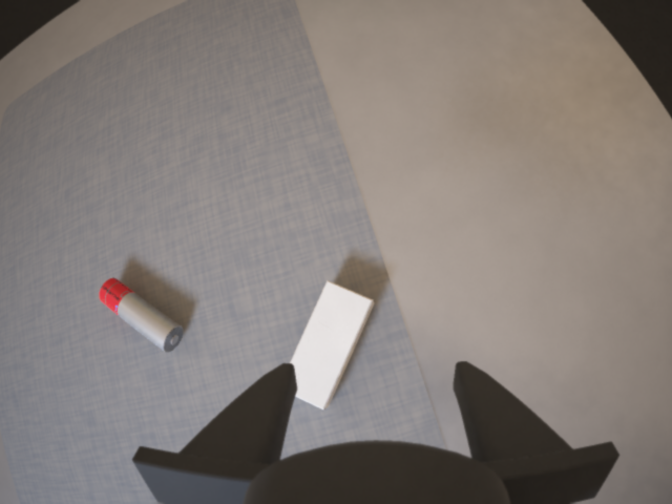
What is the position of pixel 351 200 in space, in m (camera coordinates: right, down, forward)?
(0.010, -0.035, 0.264)

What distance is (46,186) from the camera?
0.31 metres

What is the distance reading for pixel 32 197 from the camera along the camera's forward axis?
0.31 m

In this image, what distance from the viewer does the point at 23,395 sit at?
0.26 meters

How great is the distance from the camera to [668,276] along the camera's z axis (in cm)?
21.7

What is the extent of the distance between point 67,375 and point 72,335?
34 millimetres

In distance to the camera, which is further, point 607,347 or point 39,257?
point 39,257

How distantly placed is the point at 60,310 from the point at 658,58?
6.203 feet

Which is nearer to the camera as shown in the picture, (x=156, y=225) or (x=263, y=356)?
(x=263, y=356)

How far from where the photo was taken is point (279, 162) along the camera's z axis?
0.28 m

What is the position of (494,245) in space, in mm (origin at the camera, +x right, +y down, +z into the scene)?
(103, -5, 243)

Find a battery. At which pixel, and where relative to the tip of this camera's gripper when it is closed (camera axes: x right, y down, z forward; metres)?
(141,315), offset (-0.145, 0.000, 0.117)

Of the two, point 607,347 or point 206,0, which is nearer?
point 607,347

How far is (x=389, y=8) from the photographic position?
0.31 m

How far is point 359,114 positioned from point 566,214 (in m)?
0.17

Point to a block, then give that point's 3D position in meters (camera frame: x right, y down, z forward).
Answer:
(329, 342), at (-0.004, 0.052, 0.224)

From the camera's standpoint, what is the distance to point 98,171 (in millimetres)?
305

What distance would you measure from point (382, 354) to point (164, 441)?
167mm

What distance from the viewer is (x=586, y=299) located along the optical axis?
22.5cm
